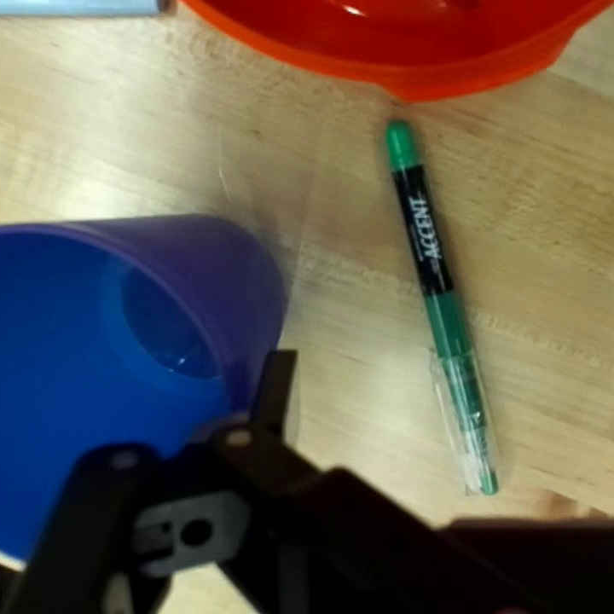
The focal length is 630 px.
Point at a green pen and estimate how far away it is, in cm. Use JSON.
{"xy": [447, 315], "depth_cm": 20.6}
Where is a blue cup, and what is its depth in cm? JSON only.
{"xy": [23, 342], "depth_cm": 18.0}
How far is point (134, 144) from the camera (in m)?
0.21
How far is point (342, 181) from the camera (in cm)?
21.0
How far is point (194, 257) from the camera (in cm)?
15.5
